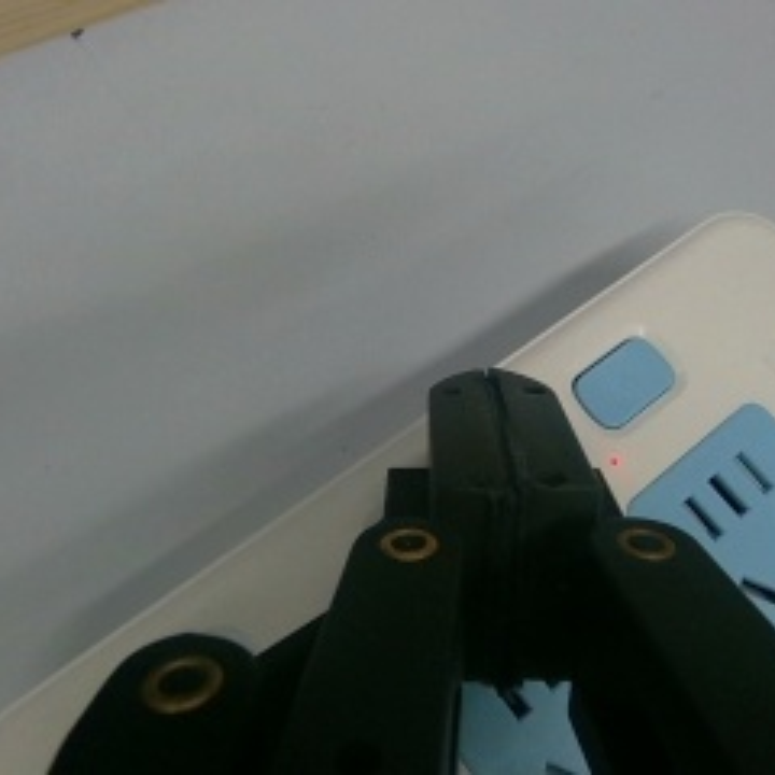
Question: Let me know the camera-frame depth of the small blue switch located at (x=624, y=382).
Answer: 12.1 cm

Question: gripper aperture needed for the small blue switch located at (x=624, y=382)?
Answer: 1.1 cm

